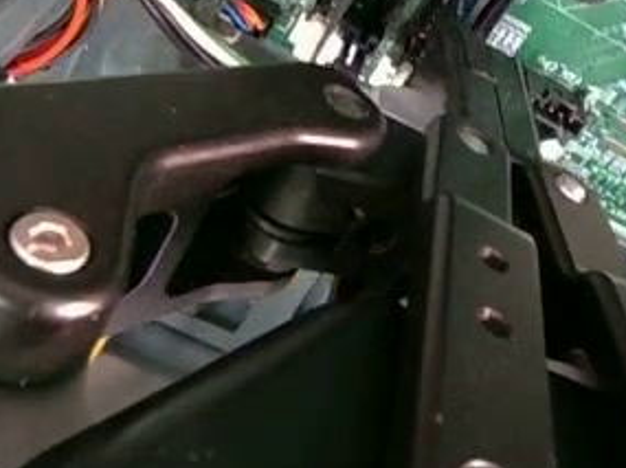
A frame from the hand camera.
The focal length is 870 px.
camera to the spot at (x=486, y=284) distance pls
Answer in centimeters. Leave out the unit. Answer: 9.1
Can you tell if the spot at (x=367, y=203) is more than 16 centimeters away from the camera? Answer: No.
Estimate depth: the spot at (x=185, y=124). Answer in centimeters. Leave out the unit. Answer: 9.8
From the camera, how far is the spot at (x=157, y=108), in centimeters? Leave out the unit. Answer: 9.8
